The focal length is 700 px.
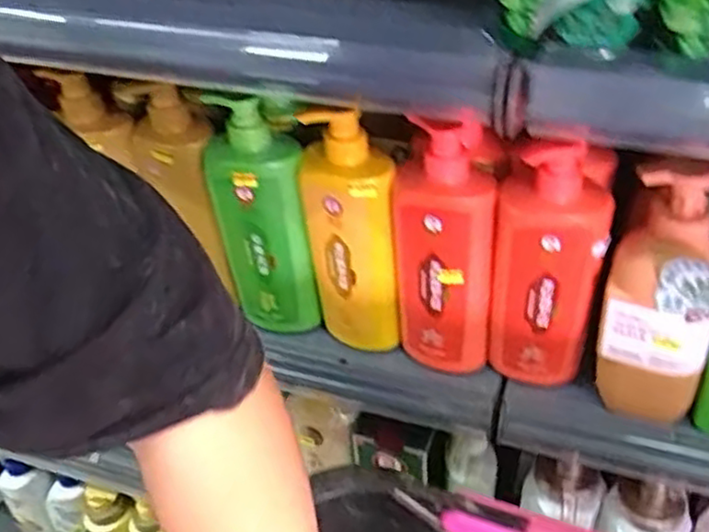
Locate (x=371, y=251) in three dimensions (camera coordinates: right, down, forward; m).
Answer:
(0.016, -0.013, 0.622)

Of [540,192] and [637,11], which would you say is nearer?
[637,11]

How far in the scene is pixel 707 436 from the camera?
0.578 metres

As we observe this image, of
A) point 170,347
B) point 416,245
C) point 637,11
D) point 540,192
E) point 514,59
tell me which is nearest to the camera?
point 170,347

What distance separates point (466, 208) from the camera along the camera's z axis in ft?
1.794

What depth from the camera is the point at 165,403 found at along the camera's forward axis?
1.020ft

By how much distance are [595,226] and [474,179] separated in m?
0.105

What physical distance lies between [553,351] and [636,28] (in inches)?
12.05

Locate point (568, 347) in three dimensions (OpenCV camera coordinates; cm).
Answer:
(18.9, 7.2, 60.6)

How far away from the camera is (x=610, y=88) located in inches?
15.83

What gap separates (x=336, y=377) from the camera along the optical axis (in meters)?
0.706

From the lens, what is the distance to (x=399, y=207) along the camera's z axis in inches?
22.78

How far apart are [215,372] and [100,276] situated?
64 mm

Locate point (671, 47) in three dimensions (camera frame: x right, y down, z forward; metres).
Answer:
(0.185, -0.128, 0.386)

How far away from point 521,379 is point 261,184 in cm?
29.7

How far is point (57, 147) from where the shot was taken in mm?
278

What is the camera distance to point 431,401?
2.199 feet

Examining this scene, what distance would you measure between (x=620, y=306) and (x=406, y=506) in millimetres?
228

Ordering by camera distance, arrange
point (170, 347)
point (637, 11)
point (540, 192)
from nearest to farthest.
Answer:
point (170, 347) → point (637, 11) → point (540, 192)

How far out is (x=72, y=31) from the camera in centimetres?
53.7

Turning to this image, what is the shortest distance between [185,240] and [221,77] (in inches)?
9.35

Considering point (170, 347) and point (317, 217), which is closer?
point (170, 347)

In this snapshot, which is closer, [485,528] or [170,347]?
[170,347]
